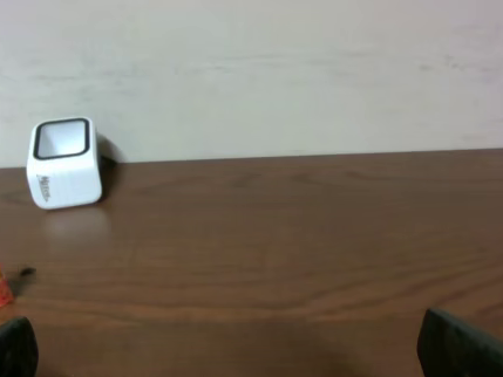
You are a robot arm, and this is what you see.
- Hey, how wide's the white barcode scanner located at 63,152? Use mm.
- 87 millimetres
